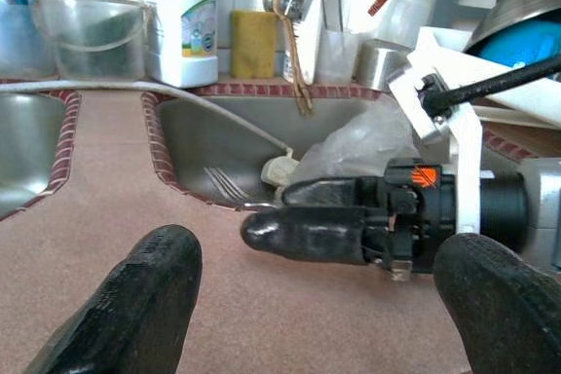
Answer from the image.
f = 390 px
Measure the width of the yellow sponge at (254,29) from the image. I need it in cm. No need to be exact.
6

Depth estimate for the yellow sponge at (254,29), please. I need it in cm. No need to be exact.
55

